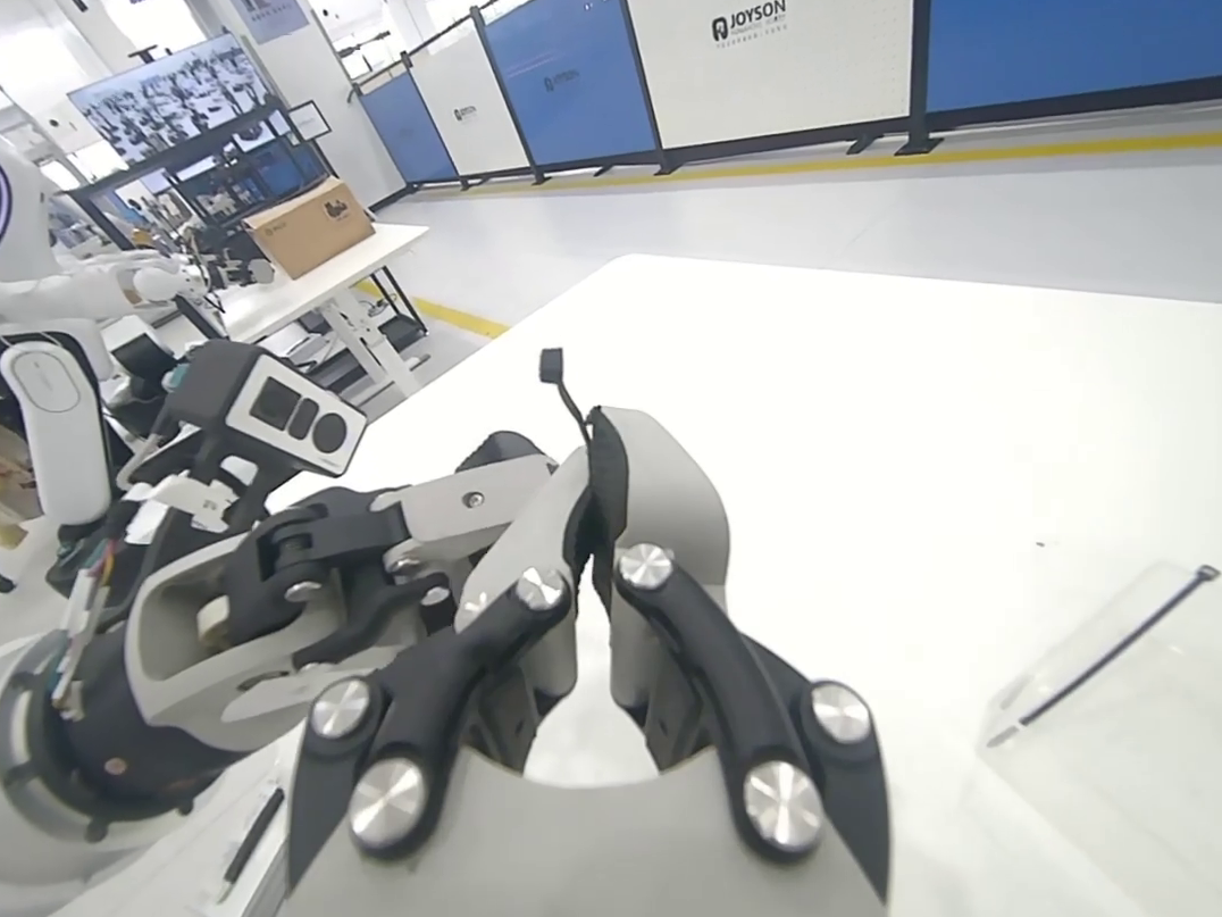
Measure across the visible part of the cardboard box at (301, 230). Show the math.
True span ≈ 29.7 cm
Edge pixels: (265, 252), (355, 200)
Span in the image = √((355 − 265)² + (252 − 200)²) = 104 px
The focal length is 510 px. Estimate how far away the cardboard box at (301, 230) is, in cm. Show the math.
Depth = focal length × true span / span in the image = 510 × 29.7 / 104 = 145.6 cm
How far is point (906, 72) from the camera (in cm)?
184.5
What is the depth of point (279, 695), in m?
0.142
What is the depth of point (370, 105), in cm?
421.4
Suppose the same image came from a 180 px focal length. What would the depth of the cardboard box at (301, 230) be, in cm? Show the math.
Depth = focal length × true span / span in the image = 180 × 29.7 / 104 = 51.4 cm
